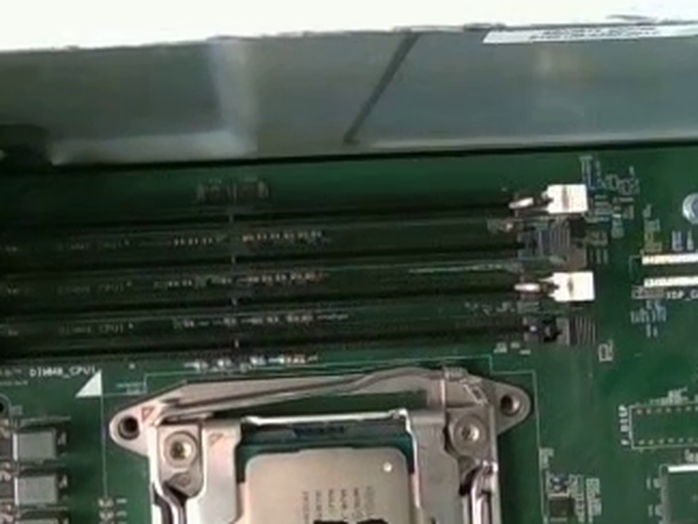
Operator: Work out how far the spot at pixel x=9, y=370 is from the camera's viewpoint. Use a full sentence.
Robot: Relative to the camera, the spot at pixel x=9, y=370 sits at a depth of 20.5 centimeters.
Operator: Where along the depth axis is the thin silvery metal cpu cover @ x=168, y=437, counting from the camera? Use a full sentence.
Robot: The distance between the camera and the thin silvery metal cpu cover @ x=168, y=437 comes out to 20.2 centimeters.
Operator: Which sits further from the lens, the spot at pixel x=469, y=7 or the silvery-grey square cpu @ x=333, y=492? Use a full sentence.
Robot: Checking the silvery-grey square cpu @ x=333, y=492 against the spot at pixel x=469, y=7, the farther from the camera turns out to be the silvery-grey square cpu @ x=333, y=492.
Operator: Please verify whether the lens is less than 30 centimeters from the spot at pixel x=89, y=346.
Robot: Yes
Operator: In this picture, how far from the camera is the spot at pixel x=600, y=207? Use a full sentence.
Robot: In camera coordinates, the spot at pixel x=600, y=207 has a depth of 22.1 centimeters.
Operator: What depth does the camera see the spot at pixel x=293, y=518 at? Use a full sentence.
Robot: Looking through the camera, the spot at pixel x=293, y=518 is about 20.4 centimeters away.
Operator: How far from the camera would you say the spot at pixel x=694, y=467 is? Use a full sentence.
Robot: In this image, the depth of the spot at pixel x=694, y=467 is roughly 22.2 centimeters.
